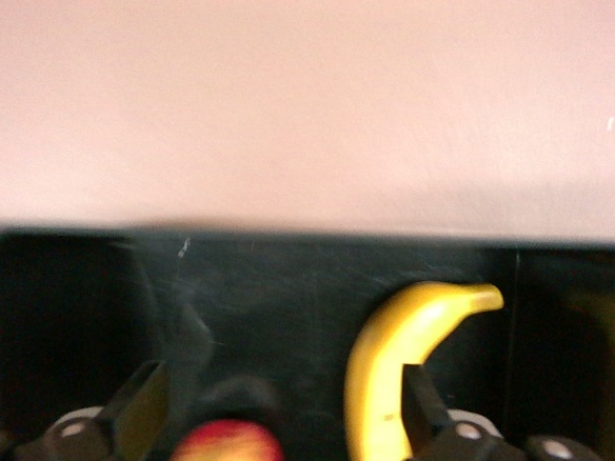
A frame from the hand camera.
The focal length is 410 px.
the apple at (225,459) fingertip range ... 0.11 m.
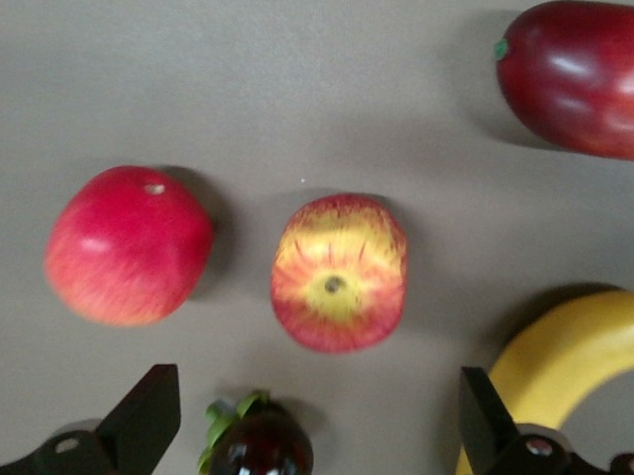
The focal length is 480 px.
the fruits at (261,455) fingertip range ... 0.12 m.
